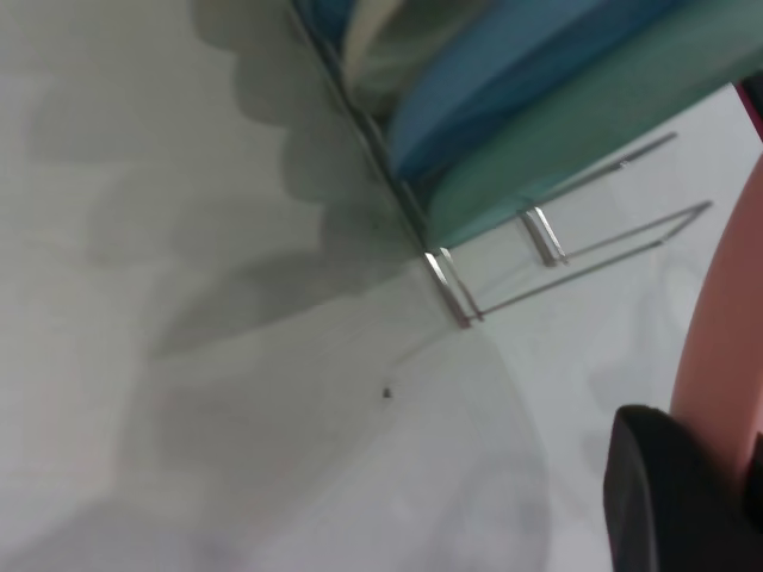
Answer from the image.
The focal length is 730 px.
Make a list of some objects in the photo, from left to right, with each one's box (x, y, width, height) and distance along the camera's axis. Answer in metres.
1. metal wire dish rack: [287, 1, 426, 328]; 0.354 m
2. blue plate: [390, 0, 301, 181]; 0.223 m
3. green plate: [428, 0, 335, 247]; 0.205 m

